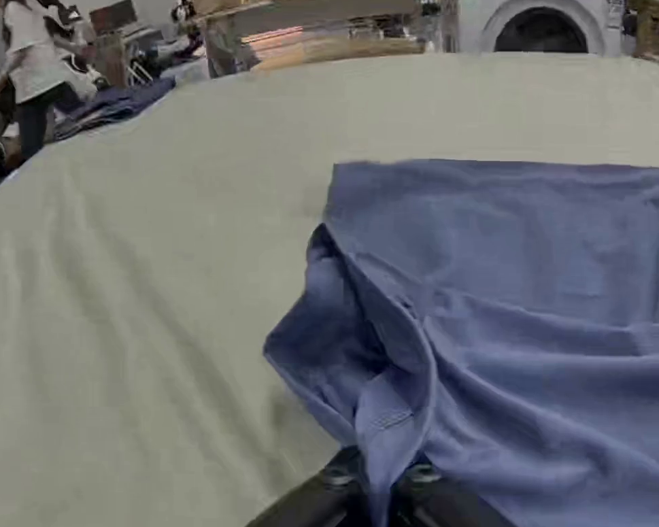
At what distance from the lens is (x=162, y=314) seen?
0.801ft

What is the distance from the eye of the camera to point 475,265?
0.728ft

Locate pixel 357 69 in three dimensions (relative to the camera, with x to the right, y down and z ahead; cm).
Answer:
(4.7, -37.6, 68.9)

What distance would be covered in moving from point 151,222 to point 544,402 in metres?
0.342

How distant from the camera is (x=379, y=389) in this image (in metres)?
0.168

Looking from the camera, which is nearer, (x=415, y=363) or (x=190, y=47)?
(x=415, y=363)

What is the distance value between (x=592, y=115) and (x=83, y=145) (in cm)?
83.6

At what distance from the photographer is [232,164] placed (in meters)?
0.405

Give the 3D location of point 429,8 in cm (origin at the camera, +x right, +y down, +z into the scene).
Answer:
(34.4, -94.8, 120.1)

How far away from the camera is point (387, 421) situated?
14.8cm

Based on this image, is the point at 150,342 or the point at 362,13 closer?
the point at 150,342

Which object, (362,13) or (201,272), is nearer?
(201,272)

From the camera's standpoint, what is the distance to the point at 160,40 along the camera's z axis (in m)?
3.267

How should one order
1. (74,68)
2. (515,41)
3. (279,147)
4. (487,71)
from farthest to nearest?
1. (74,68)
2. (515,41)
3. (487,71)
4. (279,147)

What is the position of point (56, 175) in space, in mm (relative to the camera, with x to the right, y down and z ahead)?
(-454, -146, 534)

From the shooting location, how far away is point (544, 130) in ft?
1.211

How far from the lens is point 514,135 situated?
1.200ft

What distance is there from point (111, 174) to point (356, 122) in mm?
331

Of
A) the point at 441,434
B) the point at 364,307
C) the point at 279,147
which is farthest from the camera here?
the point at 279,147

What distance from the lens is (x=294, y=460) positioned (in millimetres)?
158

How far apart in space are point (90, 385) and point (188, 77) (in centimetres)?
368.4

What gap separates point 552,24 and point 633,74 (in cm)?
62.6

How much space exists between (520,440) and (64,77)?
3.919 meters
